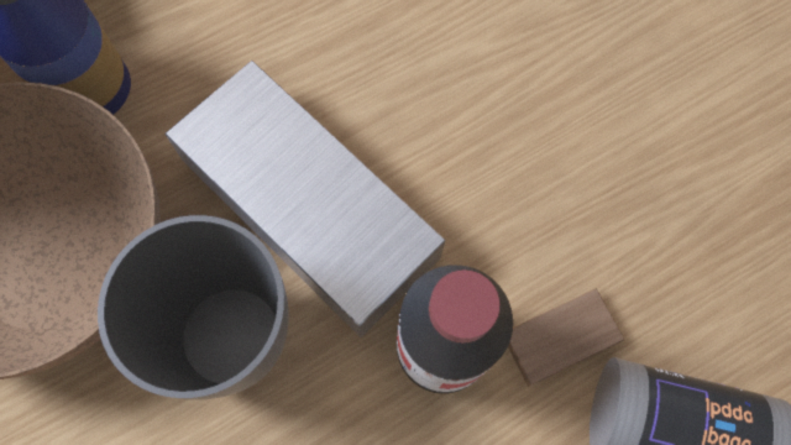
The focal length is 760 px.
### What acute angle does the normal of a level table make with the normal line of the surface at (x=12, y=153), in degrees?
47

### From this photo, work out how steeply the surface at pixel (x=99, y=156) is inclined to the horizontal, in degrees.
49

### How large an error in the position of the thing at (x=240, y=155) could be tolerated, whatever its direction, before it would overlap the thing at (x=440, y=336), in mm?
11

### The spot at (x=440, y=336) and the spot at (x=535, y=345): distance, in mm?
121

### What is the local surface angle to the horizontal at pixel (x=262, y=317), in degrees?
0

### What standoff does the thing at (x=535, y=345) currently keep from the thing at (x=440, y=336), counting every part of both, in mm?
9

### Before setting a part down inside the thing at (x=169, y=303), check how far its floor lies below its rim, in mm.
97

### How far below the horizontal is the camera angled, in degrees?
73

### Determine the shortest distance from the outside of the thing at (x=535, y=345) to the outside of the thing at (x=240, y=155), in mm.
58

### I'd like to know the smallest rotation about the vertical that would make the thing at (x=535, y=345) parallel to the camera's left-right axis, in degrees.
25

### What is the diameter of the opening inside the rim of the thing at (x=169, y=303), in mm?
80

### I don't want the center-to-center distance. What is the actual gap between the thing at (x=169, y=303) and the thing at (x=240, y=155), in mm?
16

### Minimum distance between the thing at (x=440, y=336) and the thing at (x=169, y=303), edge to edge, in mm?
55

